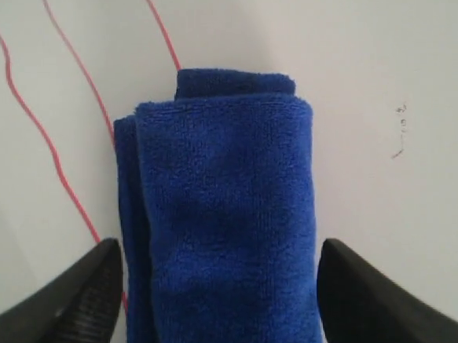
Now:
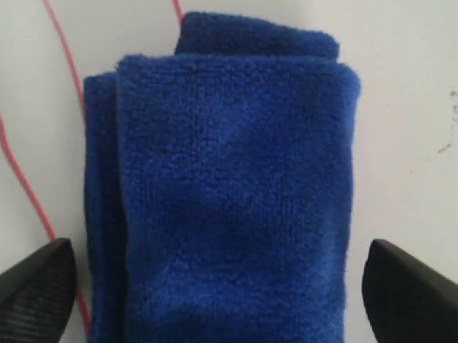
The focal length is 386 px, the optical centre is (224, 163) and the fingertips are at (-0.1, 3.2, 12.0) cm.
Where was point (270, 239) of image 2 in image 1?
[246, 225]
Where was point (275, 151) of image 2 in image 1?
[246, 161]
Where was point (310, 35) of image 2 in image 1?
[270, 77]
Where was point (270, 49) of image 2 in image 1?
[240, 89]
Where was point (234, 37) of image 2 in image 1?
[213, 84]
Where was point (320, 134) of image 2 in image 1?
[279, 147]
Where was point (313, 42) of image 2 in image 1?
[269, 82]
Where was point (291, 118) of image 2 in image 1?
[256, 136]
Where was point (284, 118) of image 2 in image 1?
[251, 137]
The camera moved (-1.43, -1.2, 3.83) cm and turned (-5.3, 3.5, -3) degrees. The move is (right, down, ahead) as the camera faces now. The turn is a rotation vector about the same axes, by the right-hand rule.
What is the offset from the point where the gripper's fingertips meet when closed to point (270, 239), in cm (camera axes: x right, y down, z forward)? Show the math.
In image 1: (246, 225)
Lens distortion: small
Without the rotation = (246, 225) rotated by (5.3, -3.5, 3) degrees = (220, 189)
Shift in x = 220 - 270 = -50 px
Pixels from centre = 220 - 224 = -4 px
Depth = (focal length * move right - pixels from centre * move ahead) / shift = (386 * (-1.43) - (-4) * 3.83) / (-50) = (-551.98 - (-15.32)) / (-50) = -536.66 / (-50) = 10.7 cm
Right of the camera = (x - centre x) * depth / focal length = (270 - 224) * 10.7 / 386 = 1.3 cm
Down from the camera = (y - centre y) * depth / focal length = (239 - 163) * 10.7 / 386 = 2.1 cm
Offset = (right, down, depth) - fingertips = (1.3, 2.1, 10.7) - (-0.1, 3.2, 12.0) = (1.4, -1.1, -1.3) cm
Between the fingers? maybe
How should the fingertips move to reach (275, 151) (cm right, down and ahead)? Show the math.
In image 1: (246, 161)
Lens distortion: small
Without the rotation = (246, 161) rotated by (5.3, -3.5, 3) degrees = (223, 126)
Shift in x = 223 - 275 = -52 px
Pixels from centre = 223 - 224 = -1 px
Depth = (focal length * move right - pixels from centre * move ahead) / shift = (386 * (-1.43) - (-1) * 3.83) / (-52) = (-551.98 - (-3.83)) / (-52) = -548.15 / (-52) = 10.5 cm
Right of the camera = (x - centre x) * depth / focal length = (275 - 224) * 10.5 / 386 = 1.4 cm
Down from the camera = (y - centre y) * depth / focal length = (151 - 163) * 10.5 / 386 = -0.3 cm
Offset = (right, down, depth) - fingertips = (1.4, -0.3, 10.5) - (-0.1, 3.2, 12.0) = (1.5, -3.5, -1.5) cm
Between the fingers? no
